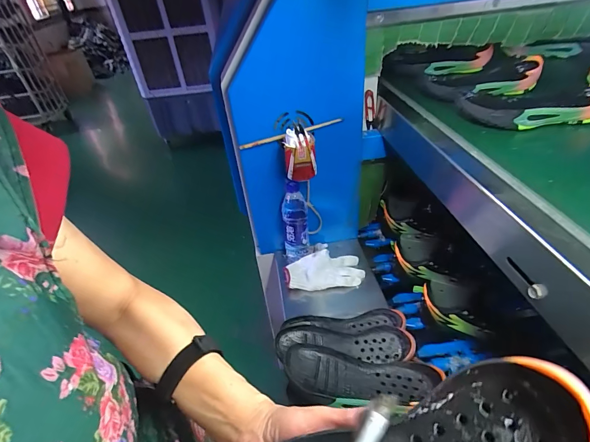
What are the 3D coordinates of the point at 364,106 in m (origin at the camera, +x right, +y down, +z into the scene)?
(0.156, -0.257, 0.762)

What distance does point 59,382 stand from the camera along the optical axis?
0.194 meters

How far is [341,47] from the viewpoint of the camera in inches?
28.00

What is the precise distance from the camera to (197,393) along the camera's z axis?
0.326m

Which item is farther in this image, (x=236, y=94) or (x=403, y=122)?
(x=236, y=94)

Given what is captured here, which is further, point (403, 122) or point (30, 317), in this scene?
point (403, 122)

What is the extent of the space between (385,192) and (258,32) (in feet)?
1.728

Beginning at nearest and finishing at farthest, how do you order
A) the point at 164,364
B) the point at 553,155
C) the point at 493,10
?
1. the point at 164,364
2. the point at 553,155
3. the point at 493,10

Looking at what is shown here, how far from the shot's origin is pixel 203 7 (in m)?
2.467

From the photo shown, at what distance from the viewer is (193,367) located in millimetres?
341

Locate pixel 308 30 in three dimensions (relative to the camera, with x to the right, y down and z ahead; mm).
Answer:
(30, -413, 733)

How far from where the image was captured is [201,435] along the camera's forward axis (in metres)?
0.444

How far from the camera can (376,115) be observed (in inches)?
30.14

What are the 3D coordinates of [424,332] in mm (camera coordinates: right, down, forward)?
(285, 247, 748)

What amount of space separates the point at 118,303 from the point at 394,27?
2.244ft

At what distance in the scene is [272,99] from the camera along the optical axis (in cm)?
103.0

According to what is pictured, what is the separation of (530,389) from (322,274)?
1.969ft

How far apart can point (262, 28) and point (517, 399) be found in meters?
0.885

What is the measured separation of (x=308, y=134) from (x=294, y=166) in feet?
0.263

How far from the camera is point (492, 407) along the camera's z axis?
228 millimetres

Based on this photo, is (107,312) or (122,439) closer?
(122,439)

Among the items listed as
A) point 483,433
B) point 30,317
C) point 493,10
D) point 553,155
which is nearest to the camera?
point 30,317

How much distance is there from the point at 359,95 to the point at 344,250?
0.408m
